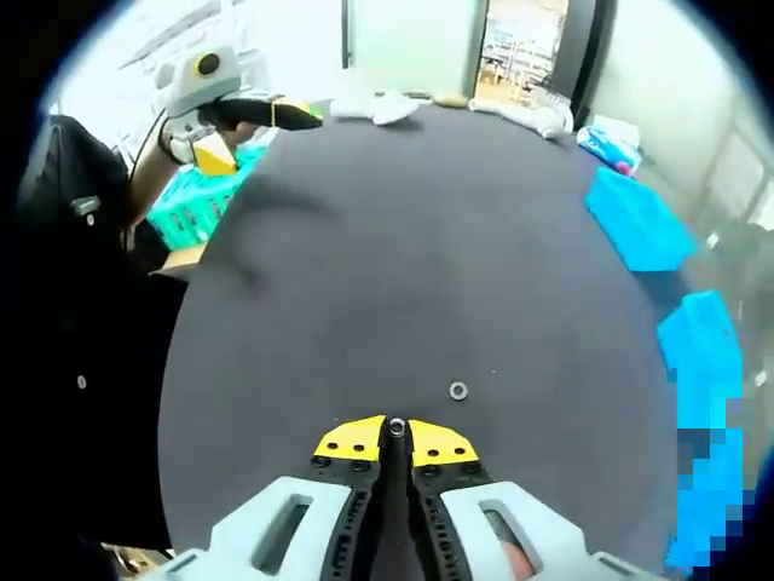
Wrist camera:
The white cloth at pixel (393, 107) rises 5 centimetres from the table.
